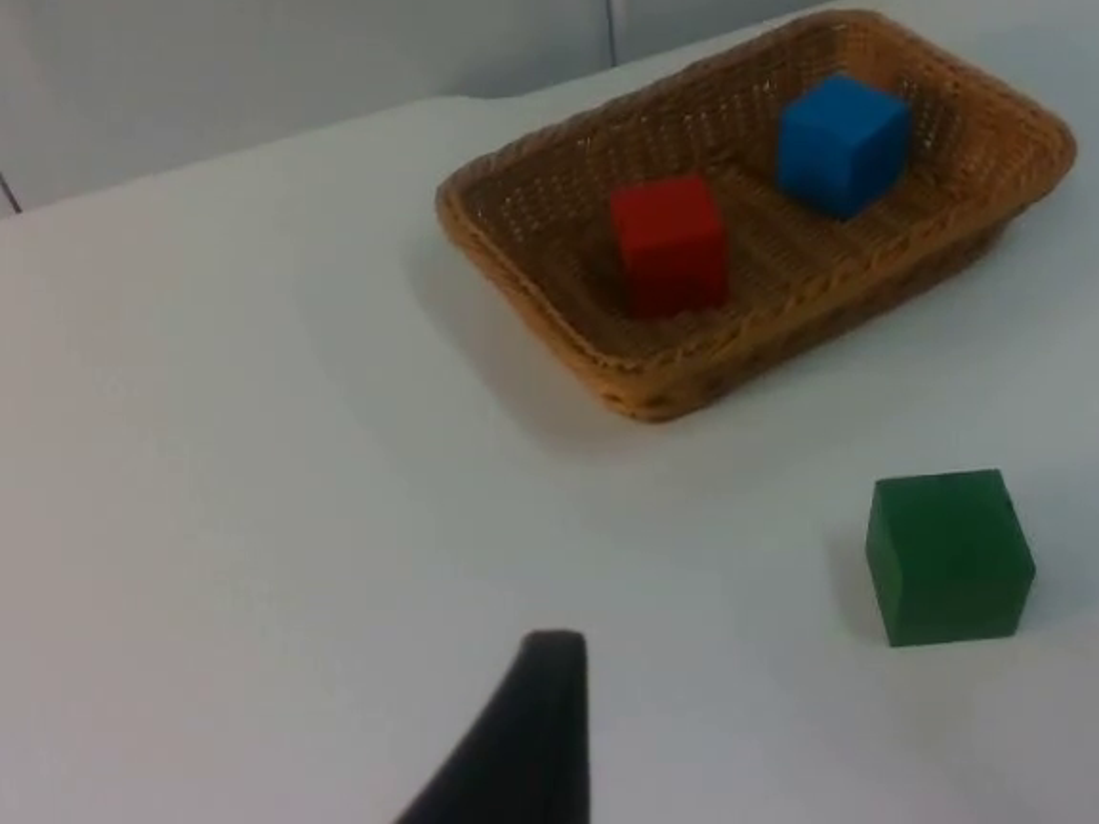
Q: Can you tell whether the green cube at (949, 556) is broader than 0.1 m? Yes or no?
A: no
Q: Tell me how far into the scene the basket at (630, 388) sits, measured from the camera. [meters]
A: 0.502
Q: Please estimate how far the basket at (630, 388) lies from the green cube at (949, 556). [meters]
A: 0.148
